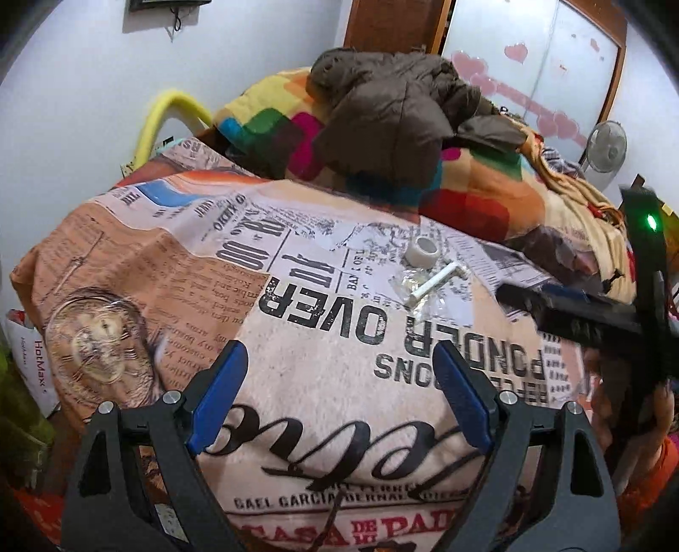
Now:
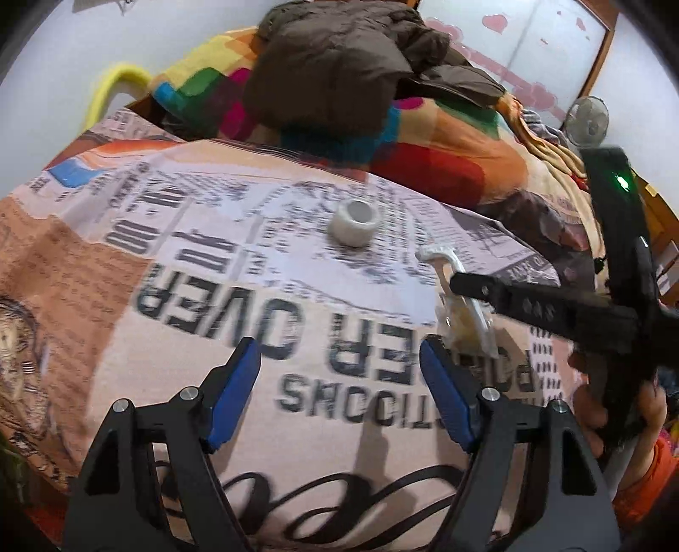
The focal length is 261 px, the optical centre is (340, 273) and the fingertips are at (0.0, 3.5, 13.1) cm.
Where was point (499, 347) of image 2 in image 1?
[518, 345]
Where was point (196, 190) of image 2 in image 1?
[292, 223]
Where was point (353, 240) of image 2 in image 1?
[422, 266]
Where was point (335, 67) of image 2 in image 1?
[396, 131]
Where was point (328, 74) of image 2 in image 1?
[390, 137]
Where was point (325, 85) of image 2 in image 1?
[388, 146]
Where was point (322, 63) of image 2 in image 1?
[385, 126]
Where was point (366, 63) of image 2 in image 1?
[420, 130]
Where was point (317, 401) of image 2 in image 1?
[398, 372]
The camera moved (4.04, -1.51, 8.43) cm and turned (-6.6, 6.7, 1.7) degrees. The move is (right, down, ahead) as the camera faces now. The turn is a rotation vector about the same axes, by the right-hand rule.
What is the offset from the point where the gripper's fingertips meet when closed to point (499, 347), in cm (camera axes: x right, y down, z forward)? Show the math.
Same point in image 1: (518, 345)
Lens distortion: too large to triangulate
Estimated depth ≈ 18.5 cm
Right of the camera ≈ 13.5 cm
Down from the camera ≈ 6.2 cm
Offset = (right, down, depth) - fingertips = (13.5, 6.2, 18.5) - (0.0, 3.5, 13.1) = (13.5, 2.7, 5.4) cm
Between the fingers? no
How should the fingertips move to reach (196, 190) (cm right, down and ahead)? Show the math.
Same point in image 1: (292, 223)
Lens distortion: too large to triangulate
Estimated depth ≈ 21.4 cm
Right of the camera ≈ -13.8 cm
Down from the camera ≈ -8.0 cm
Offset = (right, down, depth) - fingertips = (-13.8, -8.0, 21.4) - (0.0, 3.5, 13.1) = (-13.8, -11.5, 8.3) cm
Between the fingers? no
